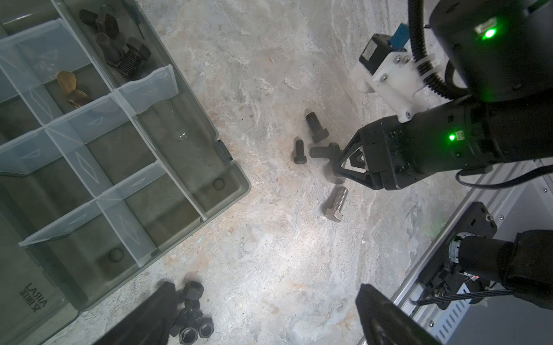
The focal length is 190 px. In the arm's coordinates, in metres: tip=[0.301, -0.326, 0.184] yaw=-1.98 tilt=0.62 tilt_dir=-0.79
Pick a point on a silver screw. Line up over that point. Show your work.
Silver screw: pixel (333, 213)
Where the gripper would land: (232, 235)
Error right in the picture ≈ 0.142 m
Error up in the picture ≈ 0.026 m
Picture right, in the arm's axes = (cos(yaw), sin(yaw)) = (cos(-1.98), sin(-1.98)) = (-0.398, -0.917)
Picture up, in the arm's axes = (-sin(yaw), cos(yaw)) = (0.917, -0.398)
Move = error right * picture right + error up * picture up = 0.142 * (-0.398, -0.917) + 0.026 * (0.917, -0.398) = (-0.033, -0.141) m
Goal = tip + move = (0.301, -0.326) + (-0.033, -0.141) = (0.268, -0.467) m
Distance to move = sqrt((-0.033)^2 + (-0.141)^2) = 0.145 m
Lined up before the move (within 0.02 m)? 0.145 >= 0.02, so no
